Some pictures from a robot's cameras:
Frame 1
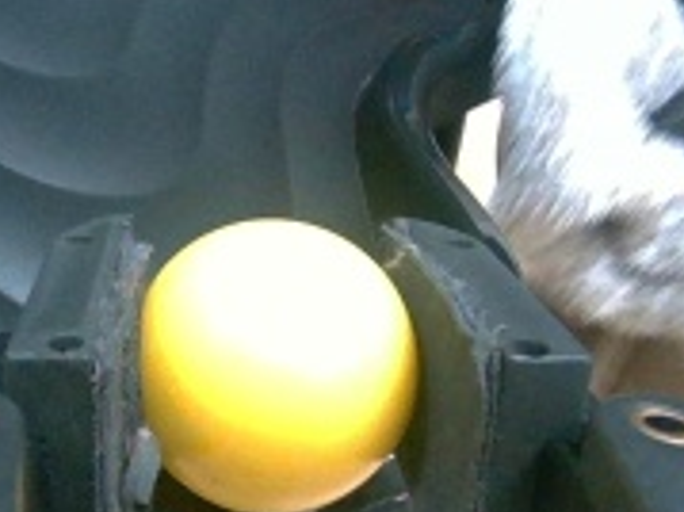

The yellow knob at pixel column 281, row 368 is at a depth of 8.2 centimeters.
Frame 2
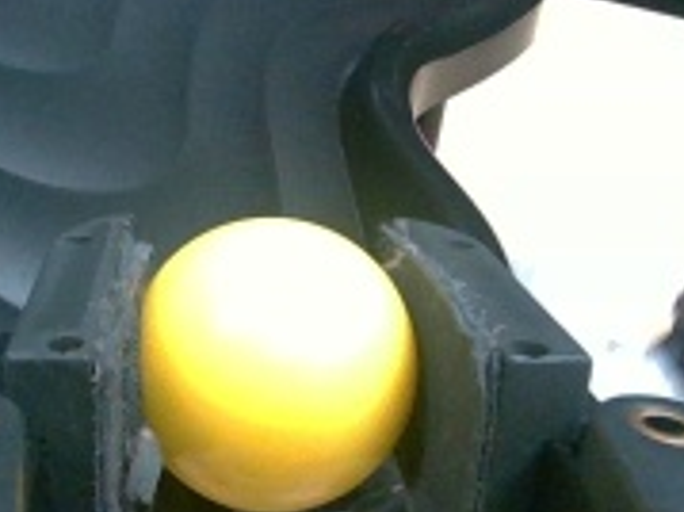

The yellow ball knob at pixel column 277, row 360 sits 8.4 centimeters from the camera.
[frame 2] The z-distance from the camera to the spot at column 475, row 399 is 8.0 centimeters.
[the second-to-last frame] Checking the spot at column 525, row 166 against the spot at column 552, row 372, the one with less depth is the spot at column 552, row 372.
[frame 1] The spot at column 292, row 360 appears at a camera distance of 8.3 centimeters.
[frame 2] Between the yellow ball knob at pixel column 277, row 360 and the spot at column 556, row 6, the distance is 52.4 centimeters.
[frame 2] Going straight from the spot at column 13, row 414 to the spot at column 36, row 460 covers 0.5 centimeters.
